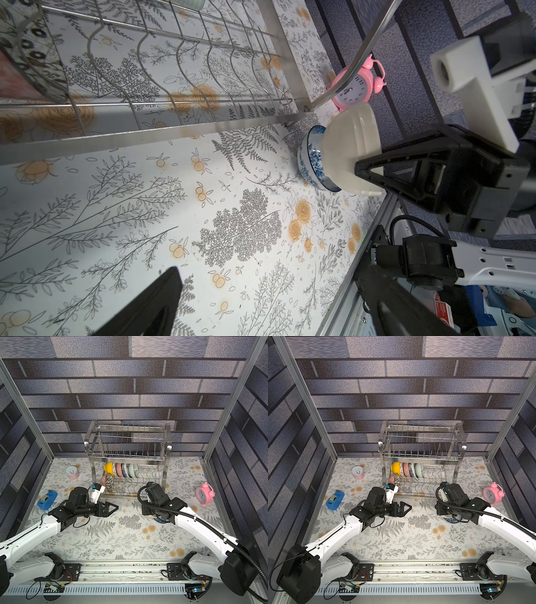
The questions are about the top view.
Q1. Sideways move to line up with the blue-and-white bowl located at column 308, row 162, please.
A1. Right 6.2 cm

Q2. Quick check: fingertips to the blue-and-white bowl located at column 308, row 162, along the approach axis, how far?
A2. 21.3 cm

